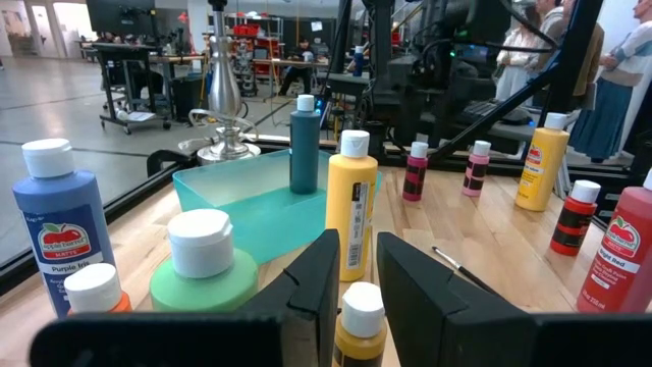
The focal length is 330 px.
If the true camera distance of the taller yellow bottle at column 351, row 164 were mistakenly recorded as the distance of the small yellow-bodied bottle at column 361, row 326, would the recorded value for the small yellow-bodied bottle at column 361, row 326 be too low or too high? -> too high
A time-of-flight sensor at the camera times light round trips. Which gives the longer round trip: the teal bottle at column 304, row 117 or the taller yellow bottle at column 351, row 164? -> the teal bottle
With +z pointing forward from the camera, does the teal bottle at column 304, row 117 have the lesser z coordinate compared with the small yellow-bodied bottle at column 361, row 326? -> no
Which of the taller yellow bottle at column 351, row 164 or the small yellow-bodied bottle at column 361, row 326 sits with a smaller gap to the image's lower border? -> the small yellow-bodied bottle
